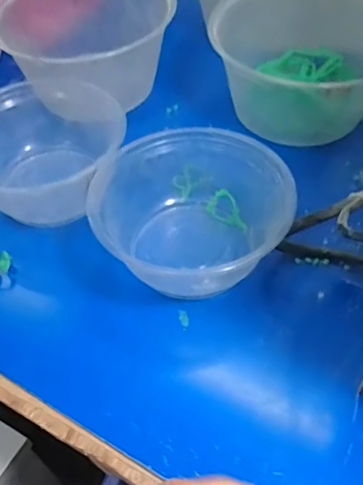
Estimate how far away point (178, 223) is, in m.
0.328
